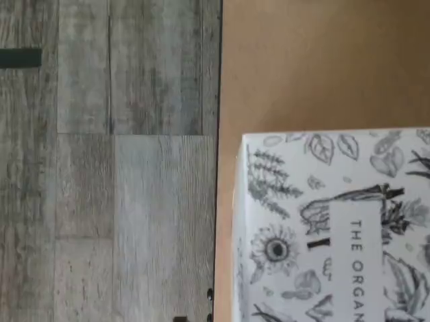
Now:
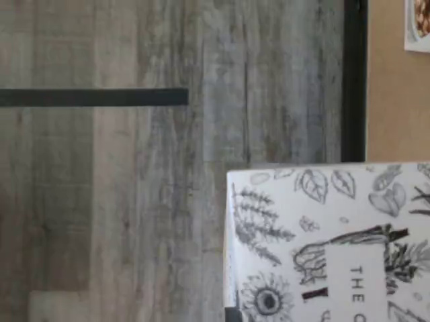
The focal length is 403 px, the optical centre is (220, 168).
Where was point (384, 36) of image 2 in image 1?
out of view
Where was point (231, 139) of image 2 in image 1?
[91, 107]
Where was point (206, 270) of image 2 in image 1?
[60, 259]
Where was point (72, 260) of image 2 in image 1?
out of view
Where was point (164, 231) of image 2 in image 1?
[12, 213]
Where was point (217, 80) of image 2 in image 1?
[75, 37]
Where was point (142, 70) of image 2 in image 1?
out of view
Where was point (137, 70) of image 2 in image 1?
out of view
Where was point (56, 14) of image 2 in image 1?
out of view
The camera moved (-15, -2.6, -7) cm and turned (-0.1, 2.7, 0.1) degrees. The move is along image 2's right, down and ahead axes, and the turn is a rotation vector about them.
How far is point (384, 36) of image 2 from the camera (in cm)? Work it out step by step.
Match in image 1: out of view, so can't triangulate
Depth by eye ≈ 37.4 cm
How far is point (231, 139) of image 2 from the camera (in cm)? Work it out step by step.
Match in image 1: (91, 107)
Lens distortion: small
Without the rotation = (91, 107) rotated by (0.1, -2.7, -0.1) degrees = (70, 106)
Parallax in x = 70 - 231 = -161 px
Pixels from centre = 70 - 220 = -150 px
Depth = (focal length × move right - pixels from centre × move ahead) / parallax = (403 × (-15) - (-150) × (-7)) / (-161) = (-6045 - 1050) / (-161) = -7095 / (-161) = 44.1 cm
